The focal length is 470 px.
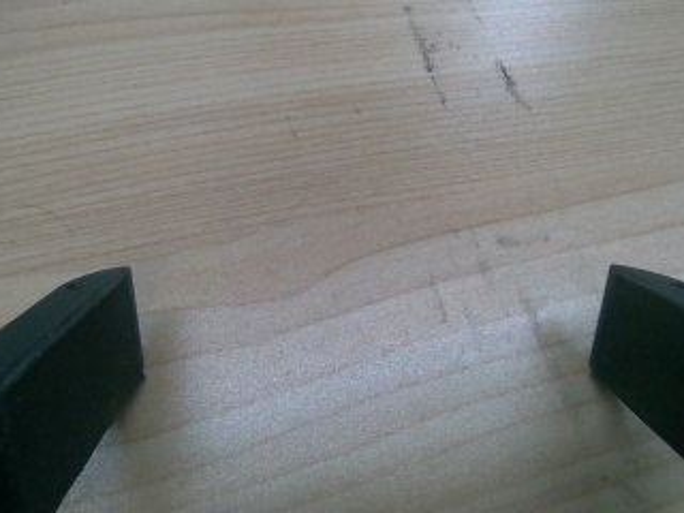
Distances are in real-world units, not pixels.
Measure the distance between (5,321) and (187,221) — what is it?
0.147 feet

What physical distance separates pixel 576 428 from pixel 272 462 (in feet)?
0.197

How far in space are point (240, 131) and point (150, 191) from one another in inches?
1.13

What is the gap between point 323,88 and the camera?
13.2cm

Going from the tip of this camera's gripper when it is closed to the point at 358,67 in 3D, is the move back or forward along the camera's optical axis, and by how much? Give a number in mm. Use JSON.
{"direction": "forward", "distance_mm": 22}

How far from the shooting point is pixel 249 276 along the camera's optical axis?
105 millimetres

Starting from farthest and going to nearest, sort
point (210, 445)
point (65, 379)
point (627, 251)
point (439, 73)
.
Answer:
point (439, 73) → point (627, 251) → point (210, 445) → point (65, 379)

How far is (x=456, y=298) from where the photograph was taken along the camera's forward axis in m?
0.105

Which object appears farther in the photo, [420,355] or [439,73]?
[439,73]

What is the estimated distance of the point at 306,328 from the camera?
100mm

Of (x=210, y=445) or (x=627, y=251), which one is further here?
(x=627, y=251)

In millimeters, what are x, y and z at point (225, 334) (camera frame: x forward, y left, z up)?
(99, 25, -17)

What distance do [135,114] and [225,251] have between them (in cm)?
5.1

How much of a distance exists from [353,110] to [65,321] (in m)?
0.092

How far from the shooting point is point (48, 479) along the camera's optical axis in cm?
5.8

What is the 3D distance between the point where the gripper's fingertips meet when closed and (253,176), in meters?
0.038

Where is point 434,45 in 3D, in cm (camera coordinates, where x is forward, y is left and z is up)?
(14.0, -2.8, 6.3)

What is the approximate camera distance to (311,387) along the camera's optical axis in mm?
95

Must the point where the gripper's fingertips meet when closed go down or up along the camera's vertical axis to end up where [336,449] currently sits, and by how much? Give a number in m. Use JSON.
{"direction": "down", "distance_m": 0.030}

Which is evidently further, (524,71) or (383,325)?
(524,71)

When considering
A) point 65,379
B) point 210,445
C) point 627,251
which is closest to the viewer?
point 65,379

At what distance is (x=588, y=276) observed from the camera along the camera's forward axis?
0.108m

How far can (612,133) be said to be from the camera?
5.02 inches

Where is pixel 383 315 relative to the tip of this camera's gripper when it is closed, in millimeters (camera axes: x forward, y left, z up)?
(-12, -5, -5)

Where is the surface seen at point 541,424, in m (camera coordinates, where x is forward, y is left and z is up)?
(0.093, -0.039, -0.033)

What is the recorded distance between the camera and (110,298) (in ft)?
0.238
